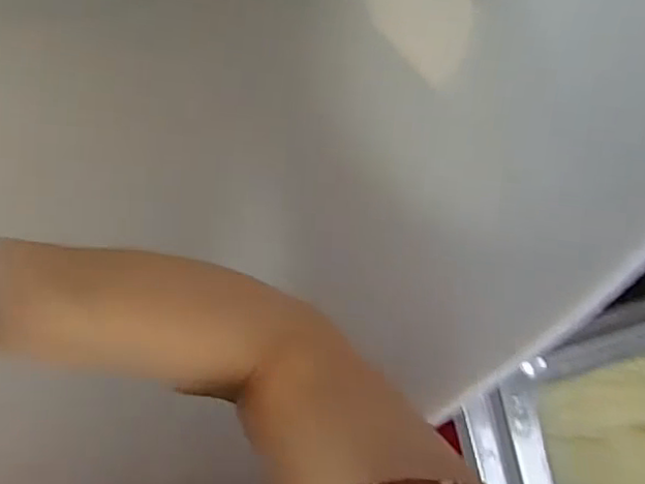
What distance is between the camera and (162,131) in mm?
606

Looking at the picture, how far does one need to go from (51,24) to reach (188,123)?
152 millimetres

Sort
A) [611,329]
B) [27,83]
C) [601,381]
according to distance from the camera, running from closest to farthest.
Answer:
[27,83] → [611,329] → [601,381]

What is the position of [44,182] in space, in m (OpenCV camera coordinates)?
(-0.260, -0.056, 0.584)

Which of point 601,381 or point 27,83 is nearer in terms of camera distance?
point 27,83

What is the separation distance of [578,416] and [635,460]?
3.00 inches

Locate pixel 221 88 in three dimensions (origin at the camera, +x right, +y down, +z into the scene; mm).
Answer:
(-97, -144, 598)

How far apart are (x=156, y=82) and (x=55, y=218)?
159 millimetres

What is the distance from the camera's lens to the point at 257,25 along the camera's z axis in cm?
57.9

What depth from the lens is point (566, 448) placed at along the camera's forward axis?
0.890 metres

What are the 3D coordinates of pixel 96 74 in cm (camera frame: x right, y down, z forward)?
(-21.4, -15.7, 58.9)

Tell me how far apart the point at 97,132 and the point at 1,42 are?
0.114 metres

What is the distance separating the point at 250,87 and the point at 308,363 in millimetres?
335

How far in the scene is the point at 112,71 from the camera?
0.590 meters

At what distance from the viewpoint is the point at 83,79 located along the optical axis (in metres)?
0.586

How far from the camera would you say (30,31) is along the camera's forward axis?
1.842ft

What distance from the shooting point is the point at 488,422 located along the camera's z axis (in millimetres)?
618

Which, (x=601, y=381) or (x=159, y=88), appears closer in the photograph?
(x=159, y=88)

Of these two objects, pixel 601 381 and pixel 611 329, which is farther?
pixel 601 381

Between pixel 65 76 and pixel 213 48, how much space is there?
13.9 centimetres

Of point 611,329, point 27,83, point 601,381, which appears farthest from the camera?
point 601,381

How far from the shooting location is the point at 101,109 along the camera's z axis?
0.594 meters

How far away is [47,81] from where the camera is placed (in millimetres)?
574
